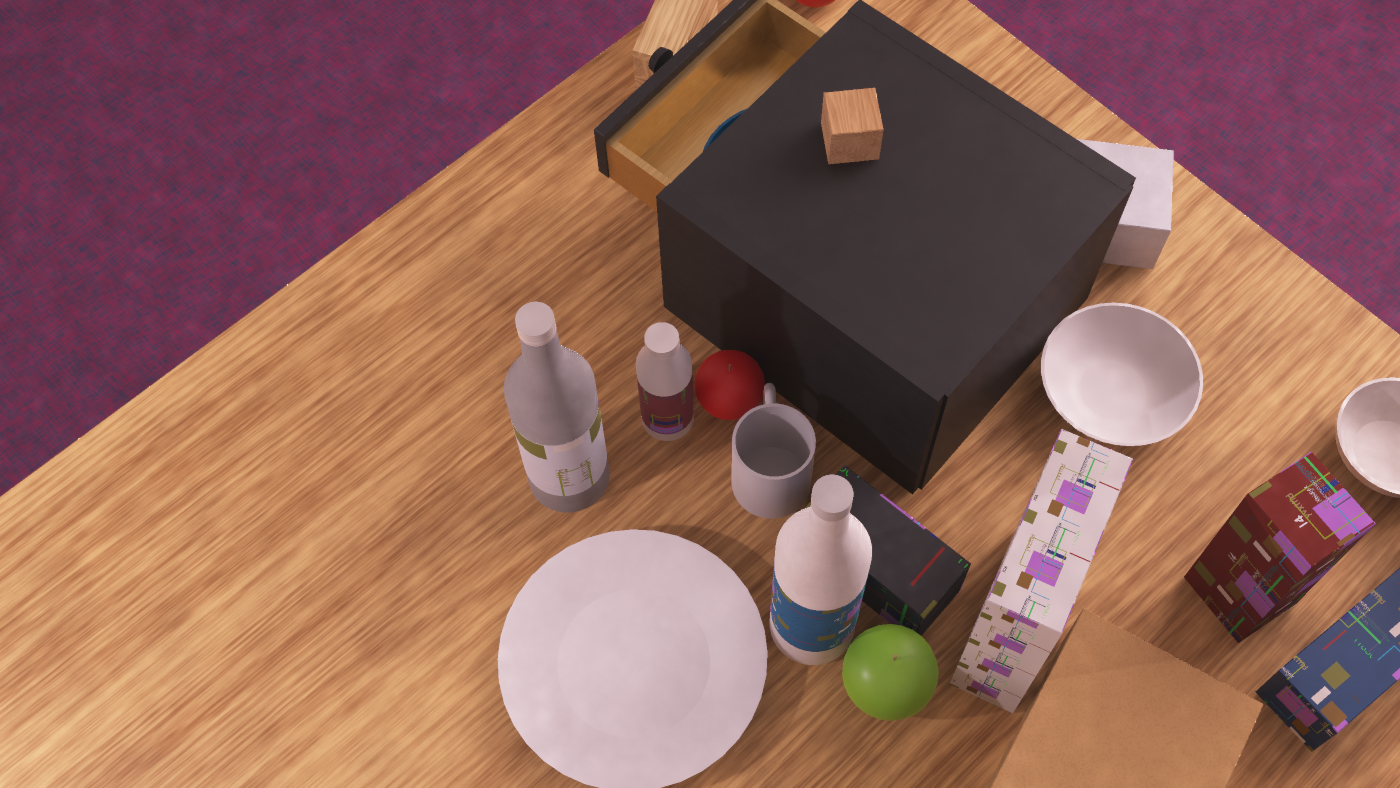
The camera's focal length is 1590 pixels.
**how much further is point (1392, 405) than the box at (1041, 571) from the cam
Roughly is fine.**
Approximately 0.3 meters.

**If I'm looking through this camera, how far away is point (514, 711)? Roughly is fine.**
Roughly 1.4 meters from the viewpoint.

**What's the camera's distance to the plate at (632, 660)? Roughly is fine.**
Maybe 1.4 meters.

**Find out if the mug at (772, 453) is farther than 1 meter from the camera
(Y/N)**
Y

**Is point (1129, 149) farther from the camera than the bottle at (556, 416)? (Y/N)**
Y

